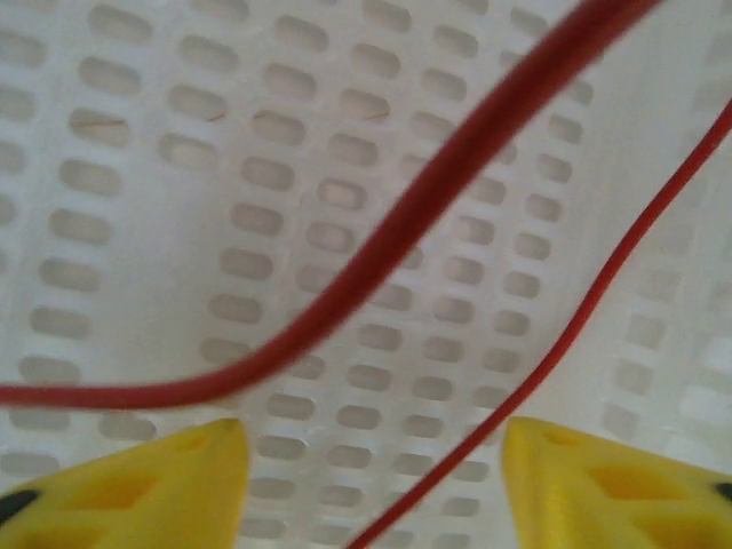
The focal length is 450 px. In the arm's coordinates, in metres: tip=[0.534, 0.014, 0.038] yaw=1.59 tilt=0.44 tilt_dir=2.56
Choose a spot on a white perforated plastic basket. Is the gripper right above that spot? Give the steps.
White perforated plastic basket: at (204, 153)
Where the gripper would land: (367, 429)
Gap right in the picture ≈ -0.031 m
Gap up in the picture ≈ 0.059 m
Picture right, in the arm's axes = (cos(yaw), sin(yaw)) = (cos(1.59), sin(1.59)) = (-0.019, 1.000)
Picture up, in the arm's axes = (-sin(yaw), cos(yaw)) = (-1.000, -0.019)
Move = gap right × picture right + gap up × picture up = -0.031 × (-0.019, 1.000) + 0.059 × (-1.000, -0.019) = (-0.058, -0.032) m
Target = tip + move = (0.534, 0.014) + (-0.058, -0.032) = (0.476, -0.018) m
Length of the move = √((-0.058)² + (-0.032)²) = 0.066 m
Lined up (within 0.02 m)? 0.066 ≥ 0.02, so no
